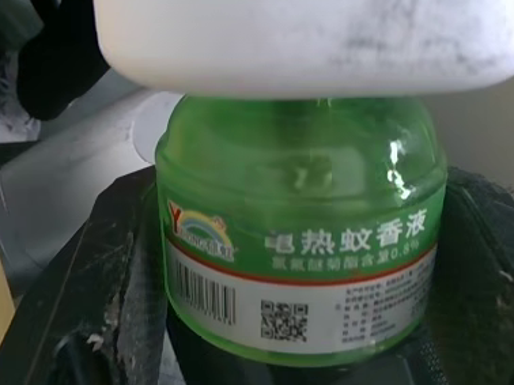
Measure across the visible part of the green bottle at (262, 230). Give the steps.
Physical size: about 3.7 cm
Edge pixels: (161, 230), (436, 232)
Apparent size = sqrt((436 - 161)^2 + (232 - 230)^2) = 275 px
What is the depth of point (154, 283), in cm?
7.6
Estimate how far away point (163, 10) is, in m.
0.06
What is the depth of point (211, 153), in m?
0.07
